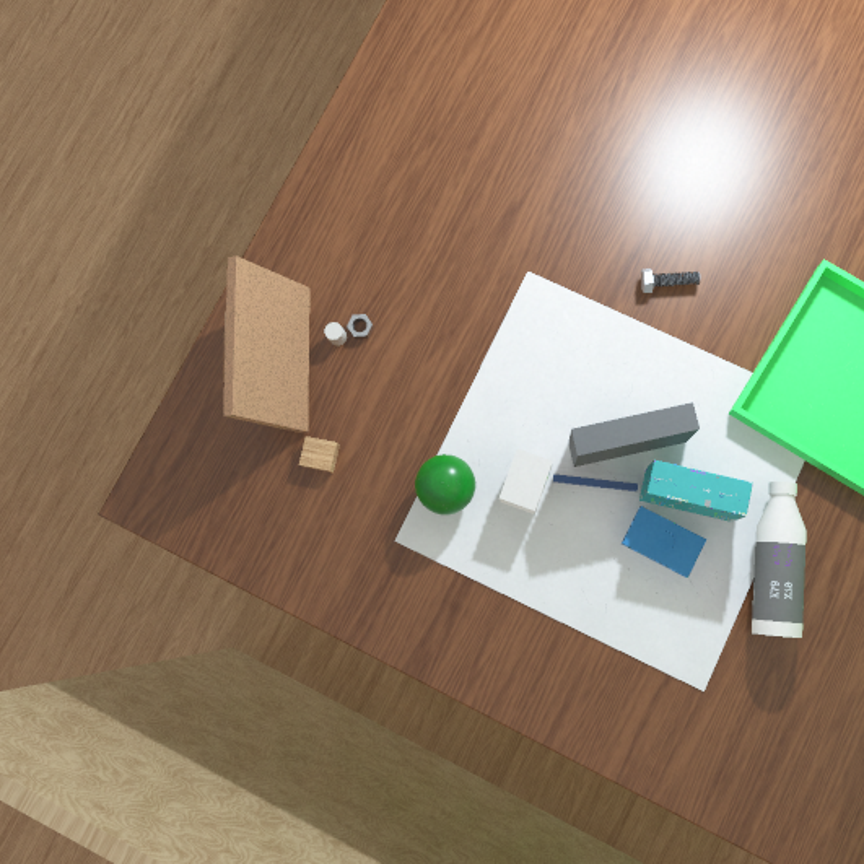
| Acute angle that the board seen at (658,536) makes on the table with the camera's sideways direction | 28 deg |
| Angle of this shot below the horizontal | 79 deg |
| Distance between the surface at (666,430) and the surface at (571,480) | 5.4 inches |
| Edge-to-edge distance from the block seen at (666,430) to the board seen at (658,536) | 2.4 inches |
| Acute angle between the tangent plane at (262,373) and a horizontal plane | 66 deg |
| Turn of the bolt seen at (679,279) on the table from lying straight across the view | 2 deg |
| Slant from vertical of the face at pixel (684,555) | 90 deg |
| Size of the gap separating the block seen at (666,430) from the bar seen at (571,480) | 0.4 inches |
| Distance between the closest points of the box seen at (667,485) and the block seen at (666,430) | 0.8 inches |
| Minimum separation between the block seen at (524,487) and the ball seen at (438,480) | 1.1 inches |
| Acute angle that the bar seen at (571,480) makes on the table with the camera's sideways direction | 8 deg |
